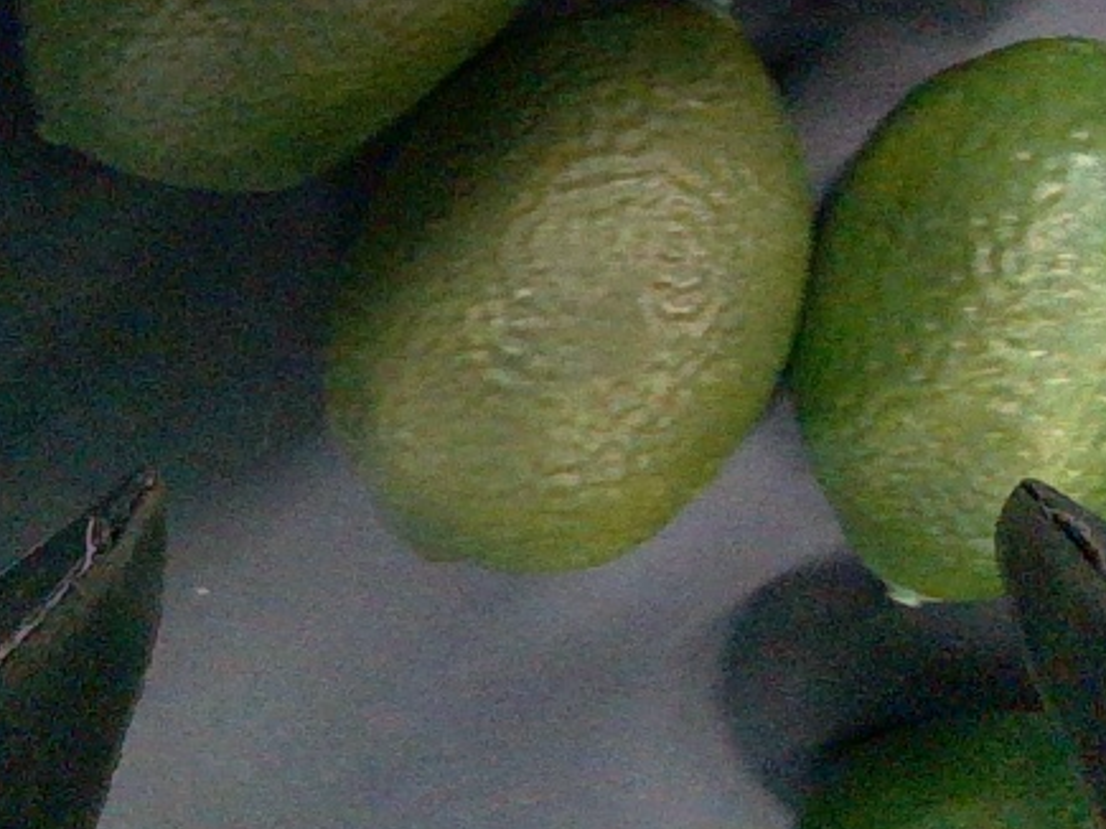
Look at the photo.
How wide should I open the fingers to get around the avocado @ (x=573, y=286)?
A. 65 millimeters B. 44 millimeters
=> A. 65 millimeters
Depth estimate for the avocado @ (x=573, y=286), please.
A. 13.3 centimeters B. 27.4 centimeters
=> A. 13.3 centimeters
